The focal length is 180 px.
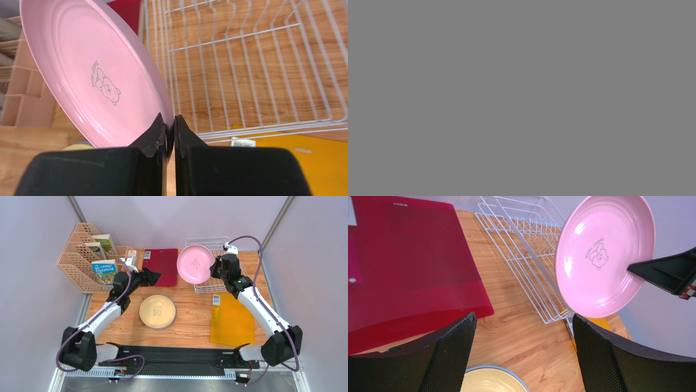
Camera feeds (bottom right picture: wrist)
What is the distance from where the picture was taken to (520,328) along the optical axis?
43.0cm

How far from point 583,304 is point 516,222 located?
451mm

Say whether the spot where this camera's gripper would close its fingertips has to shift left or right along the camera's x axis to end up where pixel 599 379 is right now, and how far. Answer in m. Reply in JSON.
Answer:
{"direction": "right", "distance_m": 0.041}

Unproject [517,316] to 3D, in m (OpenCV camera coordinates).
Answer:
(-0.018, 0.053, 0.440)

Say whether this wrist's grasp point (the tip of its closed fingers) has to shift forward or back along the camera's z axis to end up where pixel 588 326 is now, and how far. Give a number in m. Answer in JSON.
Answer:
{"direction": "back", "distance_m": 0.038}

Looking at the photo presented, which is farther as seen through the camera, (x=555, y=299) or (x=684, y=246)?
(x=684, y=246)

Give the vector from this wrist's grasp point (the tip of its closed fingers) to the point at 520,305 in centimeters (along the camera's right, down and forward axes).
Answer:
(-1.0, 0.6, 31.4)

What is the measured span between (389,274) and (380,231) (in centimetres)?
9.5

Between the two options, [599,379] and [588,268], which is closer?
[599,379]

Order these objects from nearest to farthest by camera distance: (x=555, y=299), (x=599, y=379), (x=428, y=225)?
1. (x=599, y=379)
2. (x=428, y=225)
3. (x=555, y=299)

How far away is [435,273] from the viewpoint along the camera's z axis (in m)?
0.352

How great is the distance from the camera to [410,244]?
35.2 cm

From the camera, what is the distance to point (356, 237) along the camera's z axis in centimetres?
30.4

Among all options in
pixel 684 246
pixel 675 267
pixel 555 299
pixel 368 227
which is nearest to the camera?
pixel 675 267

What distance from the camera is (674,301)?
2.096ft

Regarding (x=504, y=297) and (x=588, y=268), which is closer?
(x=588, y=268)

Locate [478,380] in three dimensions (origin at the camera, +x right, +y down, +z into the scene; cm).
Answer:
(-7.5, 13.9, 28.9)

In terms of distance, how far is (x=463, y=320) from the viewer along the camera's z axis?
0.121 metres

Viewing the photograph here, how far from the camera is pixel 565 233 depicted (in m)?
0.251

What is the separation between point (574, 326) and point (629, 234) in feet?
0.814

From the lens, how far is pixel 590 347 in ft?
0.352

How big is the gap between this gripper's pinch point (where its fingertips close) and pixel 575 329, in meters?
0.043

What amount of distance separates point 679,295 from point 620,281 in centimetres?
8.5

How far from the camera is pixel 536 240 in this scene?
0.657 metres

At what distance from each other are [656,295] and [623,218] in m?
0.537

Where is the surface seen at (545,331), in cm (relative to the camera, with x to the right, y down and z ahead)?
(5.6, 9.6, 47.0)

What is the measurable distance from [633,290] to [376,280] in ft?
1.467
